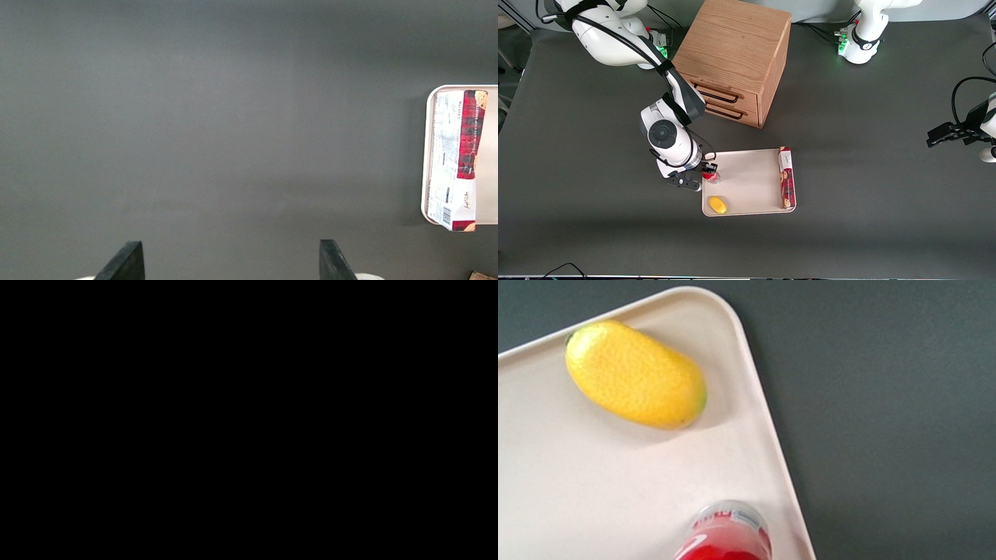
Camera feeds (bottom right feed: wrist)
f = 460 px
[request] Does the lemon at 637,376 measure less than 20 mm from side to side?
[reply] No.
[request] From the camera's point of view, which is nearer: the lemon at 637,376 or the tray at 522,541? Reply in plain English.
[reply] Of the tray at 522,541 and the lemon at 637,376, the one nearer the lens is the lemon.
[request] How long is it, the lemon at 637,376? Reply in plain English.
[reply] In the real world, the longest dimension of the lemon at 637,376 is about 84 mm.
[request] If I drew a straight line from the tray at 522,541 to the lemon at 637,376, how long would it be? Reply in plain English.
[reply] The distance separating the tray at 522,541 and the lemon at 637,376 is roughly 146 mm.
